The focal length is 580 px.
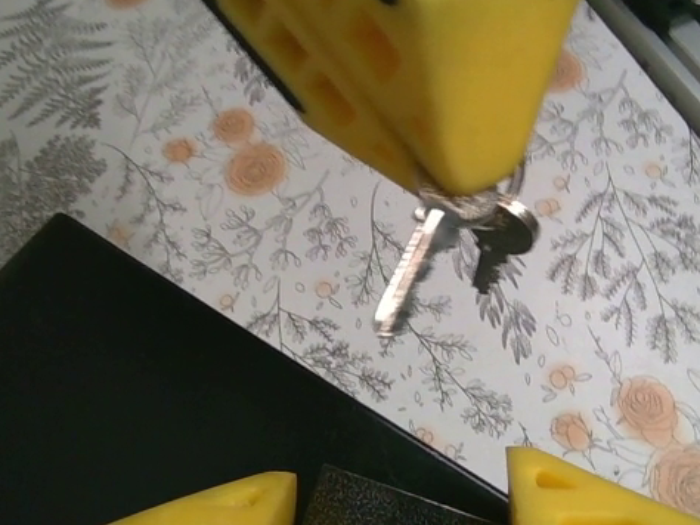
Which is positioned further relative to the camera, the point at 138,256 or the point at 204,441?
the point at 138,256

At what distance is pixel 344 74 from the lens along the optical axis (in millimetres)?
96

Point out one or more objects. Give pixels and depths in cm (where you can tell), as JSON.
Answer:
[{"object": "black box", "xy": [77, 410], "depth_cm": 11.0}, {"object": "silver key", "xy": [409, 269]}]

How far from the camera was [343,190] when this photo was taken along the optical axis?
348mm

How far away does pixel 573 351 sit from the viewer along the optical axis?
0.931ft

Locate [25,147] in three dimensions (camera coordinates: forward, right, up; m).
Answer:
(0.398, -0.219, 0.078)

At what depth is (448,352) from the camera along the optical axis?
29.2 centimetres

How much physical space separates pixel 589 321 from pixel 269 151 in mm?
216

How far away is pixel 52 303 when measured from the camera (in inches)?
4.81

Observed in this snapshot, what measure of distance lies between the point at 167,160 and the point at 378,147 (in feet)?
0.994

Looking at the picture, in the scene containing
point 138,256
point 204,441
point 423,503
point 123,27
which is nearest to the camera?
point 423,503

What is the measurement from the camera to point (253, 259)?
1.094 ft

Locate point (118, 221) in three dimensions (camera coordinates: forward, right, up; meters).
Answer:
(0.359, -0.141, 0.025)

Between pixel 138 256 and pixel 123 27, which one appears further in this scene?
pixel 123 27

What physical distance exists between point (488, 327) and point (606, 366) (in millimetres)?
61

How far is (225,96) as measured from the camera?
397 mm

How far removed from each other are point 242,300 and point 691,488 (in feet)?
0.786

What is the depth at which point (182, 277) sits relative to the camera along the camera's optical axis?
335 mm
